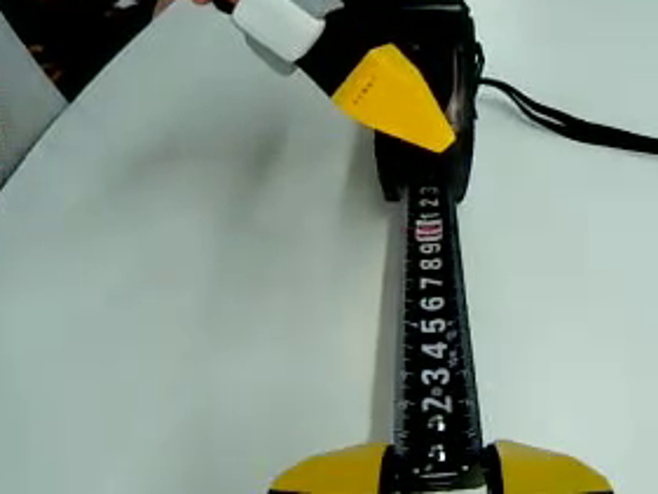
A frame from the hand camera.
depth reading for the blade seen at [434, 338] = 142 millimeters
depth reading for the surface at [314, 401] = 182 millimeters
depth reading for the surface at [441, 139] = 192 millimeters
depth reading for the surface at [151, 148] = 315 millimeters
